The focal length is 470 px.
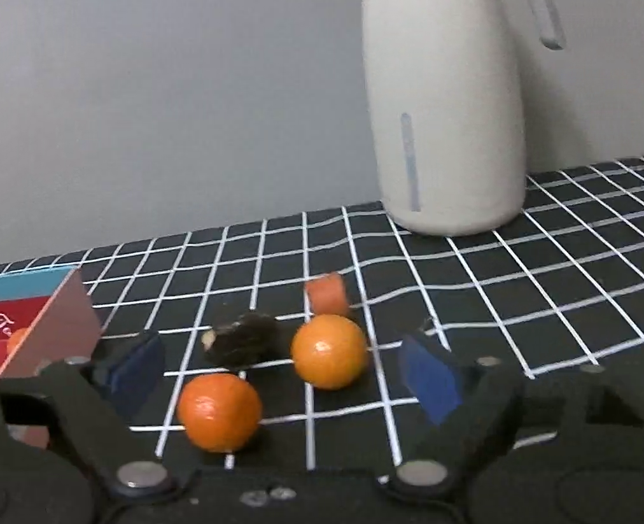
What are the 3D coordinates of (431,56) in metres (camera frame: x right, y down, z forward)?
(0.079, -0.141, 0.302)

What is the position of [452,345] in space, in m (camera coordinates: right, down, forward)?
(0.072, 0.046, 0.251)

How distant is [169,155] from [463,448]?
461 mm

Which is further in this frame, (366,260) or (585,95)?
(585,95)

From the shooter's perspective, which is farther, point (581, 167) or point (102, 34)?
point (581, 167)

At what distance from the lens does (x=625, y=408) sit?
0.074 meters

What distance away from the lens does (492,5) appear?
0.293 m

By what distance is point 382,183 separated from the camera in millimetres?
390

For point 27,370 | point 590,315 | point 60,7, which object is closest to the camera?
point 27,370

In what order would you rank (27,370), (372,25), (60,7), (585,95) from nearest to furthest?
1. (27,370)
2. (372,25)
3. (60,7)
4. (585,95)

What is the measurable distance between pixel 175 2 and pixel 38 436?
39.8cm

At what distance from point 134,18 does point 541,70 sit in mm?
420

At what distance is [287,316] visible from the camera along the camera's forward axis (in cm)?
31.0

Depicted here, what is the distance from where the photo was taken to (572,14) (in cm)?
39.4

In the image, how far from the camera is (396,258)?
13.71 inches

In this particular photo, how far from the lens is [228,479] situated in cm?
5.8

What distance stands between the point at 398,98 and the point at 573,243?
0.171 meters

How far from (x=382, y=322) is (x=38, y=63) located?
445 millimetres

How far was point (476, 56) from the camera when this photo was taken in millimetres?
300

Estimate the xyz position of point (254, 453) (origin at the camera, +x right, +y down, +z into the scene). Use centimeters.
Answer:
(-3.0, 9.2, 21.1)

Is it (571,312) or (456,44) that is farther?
(456,44)

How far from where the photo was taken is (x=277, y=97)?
441 millimetres

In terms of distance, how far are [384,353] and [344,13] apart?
0.319 metres
